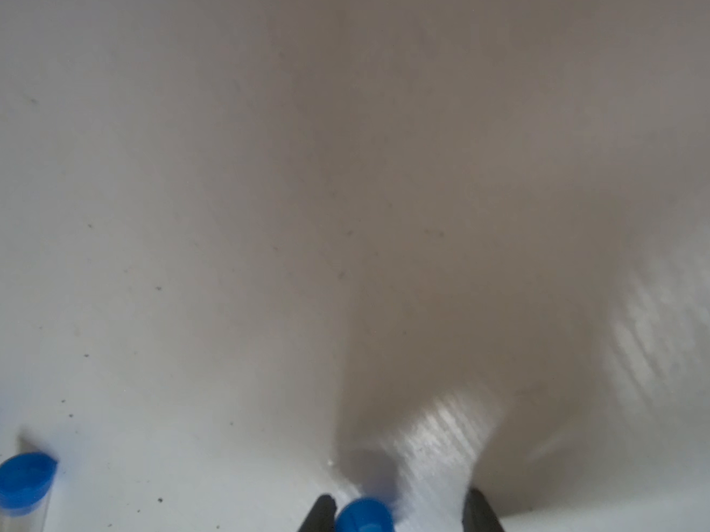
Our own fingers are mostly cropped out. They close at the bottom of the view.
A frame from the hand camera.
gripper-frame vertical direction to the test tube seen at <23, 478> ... down
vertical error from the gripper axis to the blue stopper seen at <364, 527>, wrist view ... down: 0.2 cm
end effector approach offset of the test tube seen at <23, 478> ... 2.9 cm
